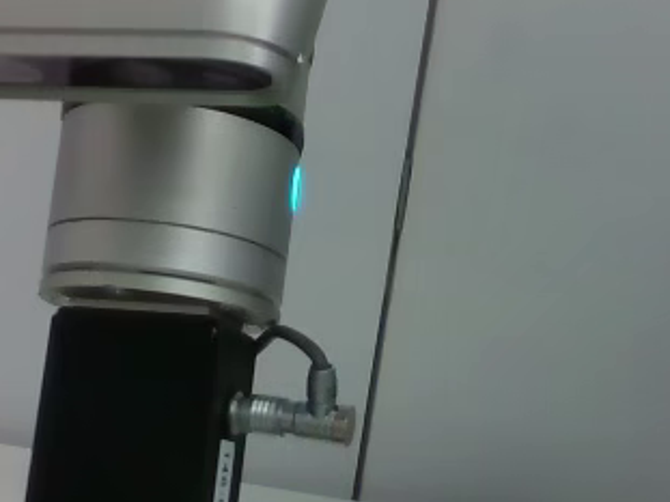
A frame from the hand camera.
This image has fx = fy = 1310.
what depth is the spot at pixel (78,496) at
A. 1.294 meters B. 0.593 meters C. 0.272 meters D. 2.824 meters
C.

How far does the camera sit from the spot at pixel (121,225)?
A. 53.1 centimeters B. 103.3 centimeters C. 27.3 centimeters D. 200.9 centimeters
C.

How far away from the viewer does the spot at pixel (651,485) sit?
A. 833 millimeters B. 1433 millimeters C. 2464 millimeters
A.

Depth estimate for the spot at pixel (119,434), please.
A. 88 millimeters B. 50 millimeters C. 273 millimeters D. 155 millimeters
C.

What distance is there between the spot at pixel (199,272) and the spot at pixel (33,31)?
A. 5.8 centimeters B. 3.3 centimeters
A.

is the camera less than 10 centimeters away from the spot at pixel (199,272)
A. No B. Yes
A.

